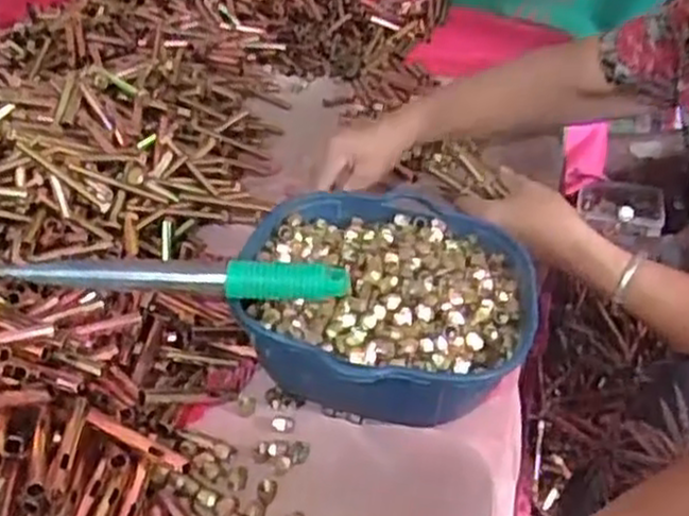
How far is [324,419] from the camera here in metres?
0.614

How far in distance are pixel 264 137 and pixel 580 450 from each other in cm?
54.6

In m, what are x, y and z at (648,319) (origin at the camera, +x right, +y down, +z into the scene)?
(0.250, 0.050, 0.688)

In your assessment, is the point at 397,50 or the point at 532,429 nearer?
the point at 532,429

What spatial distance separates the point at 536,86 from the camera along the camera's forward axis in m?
0.908

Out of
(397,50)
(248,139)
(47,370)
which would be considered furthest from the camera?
(397,50)

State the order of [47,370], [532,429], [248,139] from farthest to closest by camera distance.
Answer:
[532,429]
[248,139]
[47,370]

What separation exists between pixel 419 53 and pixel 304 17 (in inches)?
7.44

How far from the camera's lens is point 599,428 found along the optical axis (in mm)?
1030

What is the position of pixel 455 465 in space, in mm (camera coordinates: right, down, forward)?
(78, 146, 588)

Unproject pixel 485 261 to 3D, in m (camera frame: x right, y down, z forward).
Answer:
(0.116, 0.003, 0.678)

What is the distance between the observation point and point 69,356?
0.574m

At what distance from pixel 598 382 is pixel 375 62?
0.533 metres

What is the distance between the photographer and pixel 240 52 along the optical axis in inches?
45.72

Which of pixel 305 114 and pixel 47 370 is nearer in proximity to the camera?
pixel 47 370

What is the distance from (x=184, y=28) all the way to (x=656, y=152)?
3.048 feet

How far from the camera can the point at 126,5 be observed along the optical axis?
3.904 feet

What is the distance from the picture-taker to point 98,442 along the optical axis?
542mm

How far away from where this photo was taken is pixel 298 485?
560 mm

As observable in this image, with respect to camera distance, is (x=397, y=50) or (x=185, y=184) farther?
(x=397, y=50)

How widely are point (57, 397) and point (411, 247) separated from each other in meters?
0.293

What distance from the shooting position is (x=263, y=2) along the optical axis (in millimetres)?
1249

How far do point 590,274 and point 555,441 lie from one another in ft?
1.311
